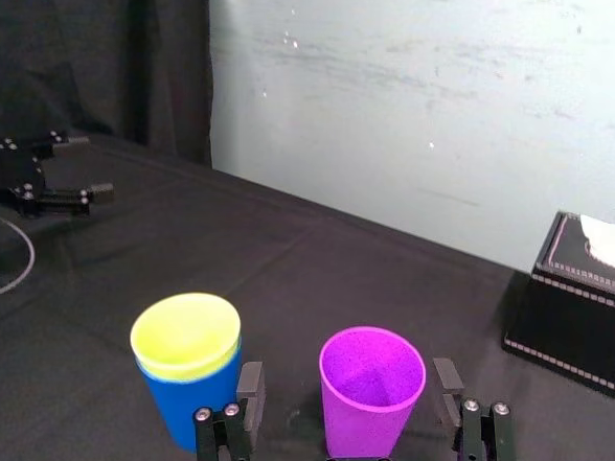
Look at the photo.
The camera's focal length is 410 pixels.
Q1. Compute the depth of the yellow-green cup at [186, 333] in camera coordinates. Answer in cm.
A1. Around 28.2cm.

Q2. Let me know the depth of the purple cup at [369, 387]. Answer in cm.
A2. Around 28.7cm.

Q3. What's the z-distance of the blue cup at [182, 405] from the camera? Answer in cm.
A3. Around 24.0cm.

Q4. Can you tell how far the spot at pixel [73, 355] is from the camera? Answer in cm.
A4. Around 34.8cm.

